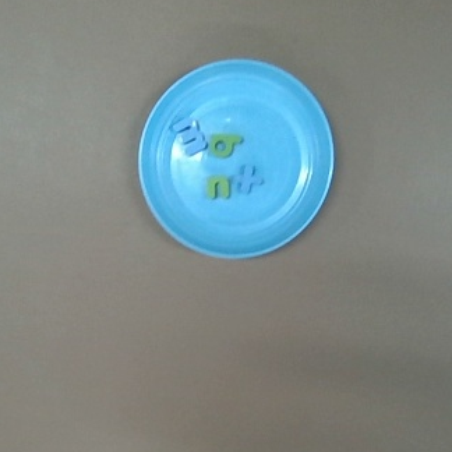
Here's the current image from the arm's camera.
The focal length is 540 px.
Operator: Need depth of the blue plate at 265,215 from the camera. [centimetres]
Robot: About 57.9 centimetres.
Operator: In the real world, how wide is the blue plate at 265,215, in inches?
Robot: About 7.9 inches.
